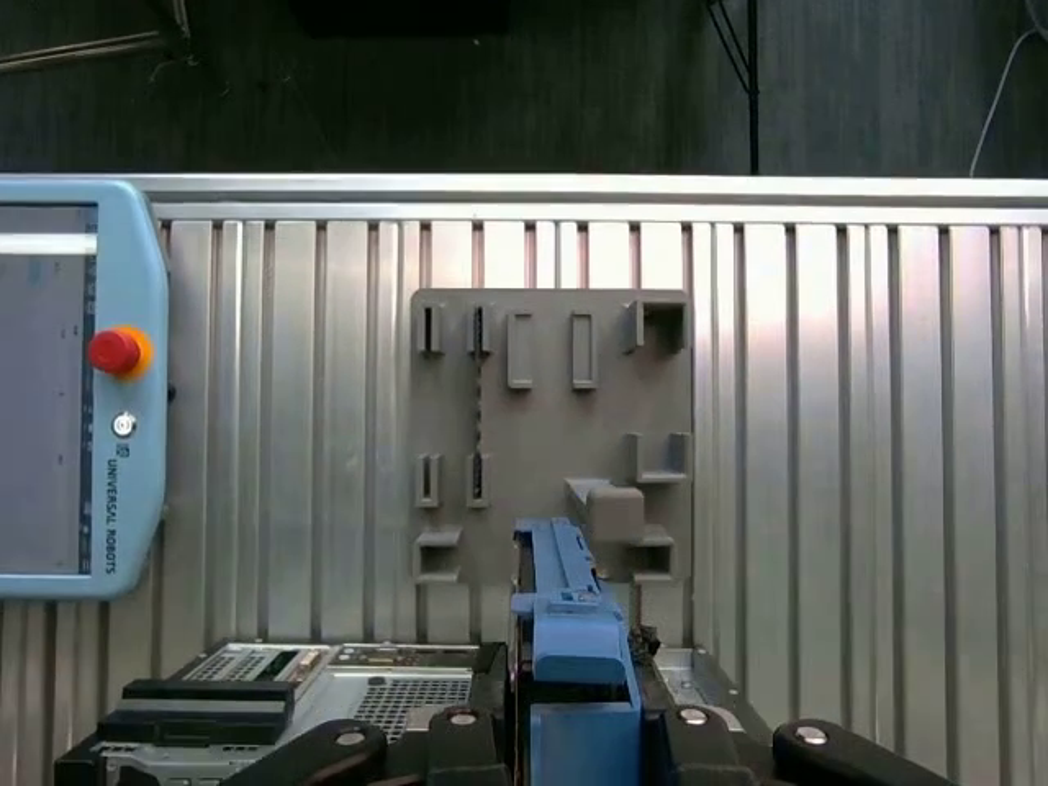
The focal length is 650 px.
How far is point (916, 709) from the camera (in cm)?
48.2
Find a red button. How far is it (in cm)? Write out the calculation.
Location: (115, 352)
Edges: (113, 331), (113, 374)
Span in pixels = 374 − 331 = 43 px
Actual span ≈ 2.8 cm
Depth = focal length × actual span ÷ span in pixels = 650 × 2.8 ÷ 43 = 42.3 cm
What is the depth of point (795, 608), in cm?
48.5
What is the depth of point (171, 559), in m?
0.479
